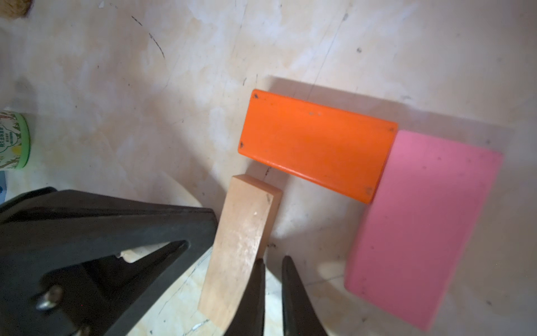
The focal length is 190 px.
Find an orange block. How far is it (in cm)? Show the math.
Pixel: (329, 145)
Edge pixels: (243, 128), (384, 164)
Apparent size = sqrt((384 - 243)^2 + (164 - 128)^2) = 146 px
Real size ≈ 5.8 cm
Depth = focal length * real size / apparent size = 190 * 5.8 / 146 = 7.5 cm
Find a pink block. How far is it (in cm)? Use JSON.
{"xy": [439, 176], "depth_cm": 6.0}
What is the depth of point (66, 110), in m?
0.177
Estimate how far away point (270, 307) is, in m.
0.101
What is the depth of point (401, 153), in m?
0.064
